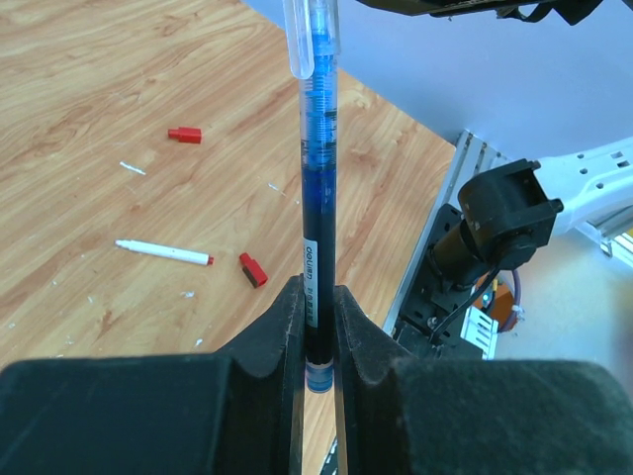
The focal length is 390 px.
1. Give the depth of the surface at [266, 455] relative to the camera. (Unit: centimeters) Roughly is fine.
6
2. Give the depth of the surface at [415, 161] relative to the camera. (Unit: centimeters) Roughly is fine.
56
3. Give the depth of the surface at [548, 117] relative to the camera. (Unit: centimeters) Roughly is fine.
60
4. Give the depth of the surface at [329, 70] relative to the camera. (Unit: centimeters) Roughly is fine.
9
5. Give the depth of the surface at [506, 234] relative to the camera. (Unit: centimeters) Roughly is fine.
34
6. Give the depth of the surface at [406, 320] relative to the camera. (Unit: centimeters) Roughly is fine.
40
